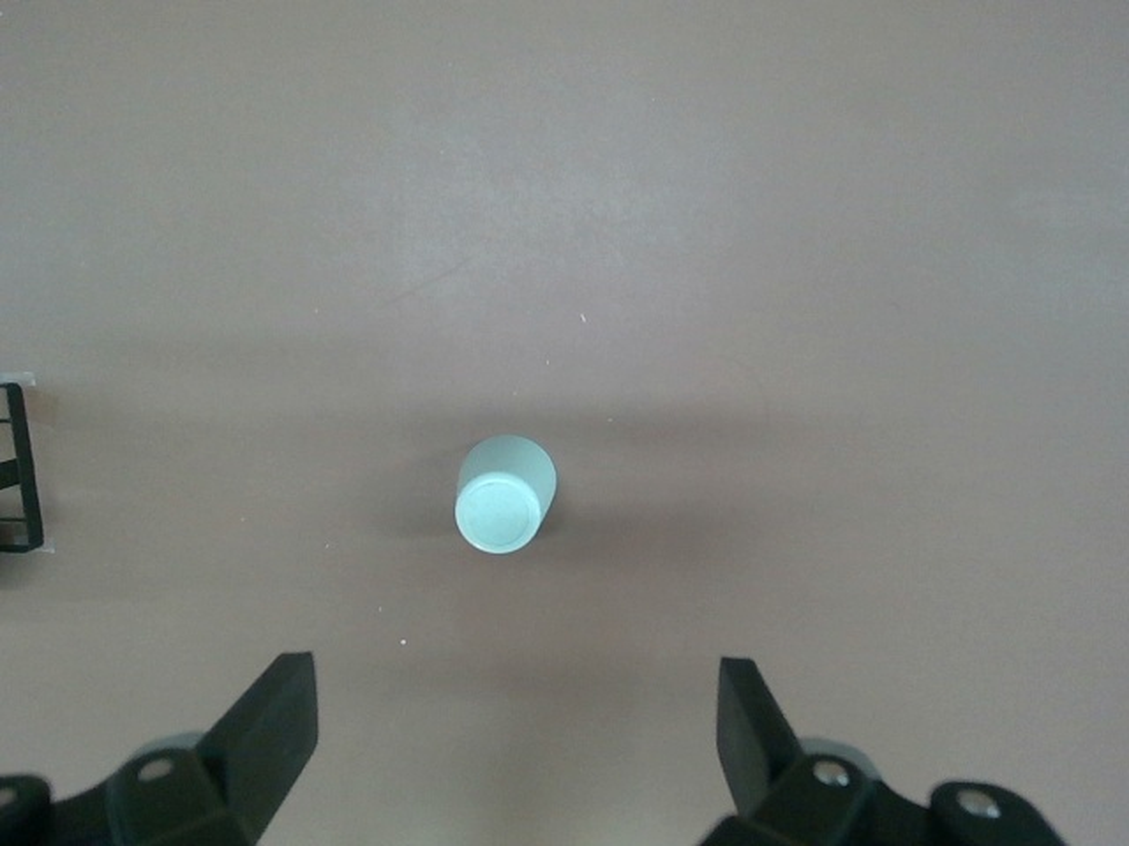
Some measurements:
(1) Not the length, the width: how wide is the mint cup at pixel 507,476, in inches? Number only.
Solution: 2.6
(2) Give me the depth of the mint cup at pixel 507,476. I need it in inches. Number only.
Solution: 17.6
